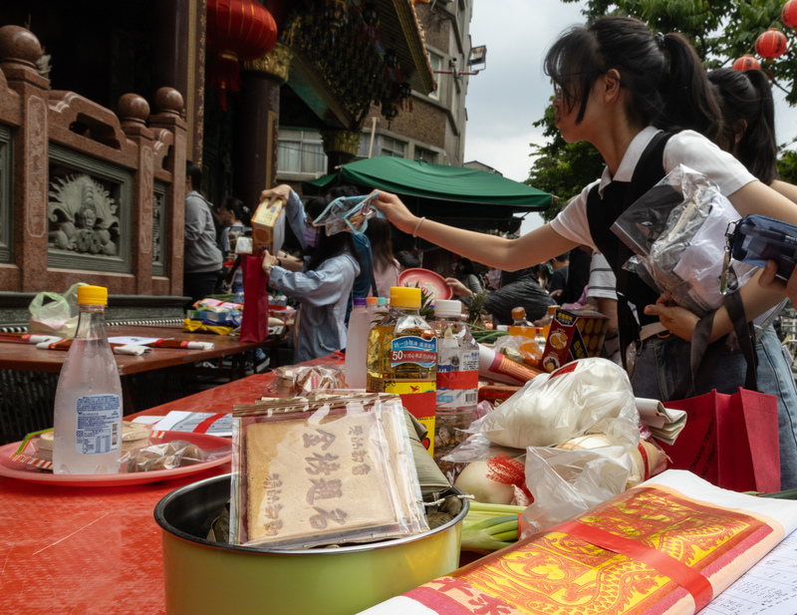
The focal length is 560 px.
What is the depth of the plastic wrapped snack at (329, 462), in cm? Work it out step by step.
Opposite edges: (231, 477), (418, 477)
Physical span ≈ 16.5 cm
Span in pixels = 418 - 231 = 187 px
Depth = focal length × physical span / span in pixels = 560 × 16.5 / 187 = 49.4 cm
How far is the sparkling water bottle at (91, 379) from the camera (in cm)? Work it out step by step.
Opposite edges: (90, 284), (84, 474)
Physical span ≈ 30.7 cm
Span in pixels = √((90 - 84)² + (474 - 284)²) = 190 px
Depth = focal length × physical span / span in pixels = 560 × 30.7 / 190 = 90.5 cm
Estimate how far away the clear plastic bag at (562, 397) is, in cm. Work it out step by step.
Opposite edges: (465, 431), (638, 431)
Physical span ≈ 27.1 cm
Span in pixels = 638 - 465 = 173 px
Depth = focal length × physical span / span in pixels = 560 × 27.1 / 173 = 87.7 cm
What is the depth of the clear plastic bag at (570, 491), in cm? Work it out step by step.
Opposite edges: (524, 470), (631, 470)
Physical span ≈ 13.2 cm
Span in pixels = 631 - 524 = 107 px
Depth = focal length × physical span / span in pixels = 560 × 13.2 / 107 = 69.1 cm
